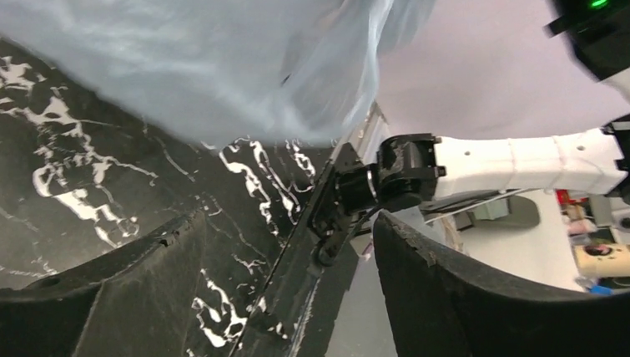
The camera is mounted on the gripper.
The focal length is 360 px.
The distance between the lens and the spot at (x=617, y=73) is 28 cm.
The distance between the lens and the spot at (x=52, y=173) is 24 cm.
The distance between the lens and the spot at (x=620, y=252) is 251 cm.
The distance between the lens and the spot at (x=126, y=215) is 27 cm.
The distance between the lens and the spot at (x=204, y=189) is 34 cm.
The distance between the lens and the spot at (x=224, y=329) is 32 cm.
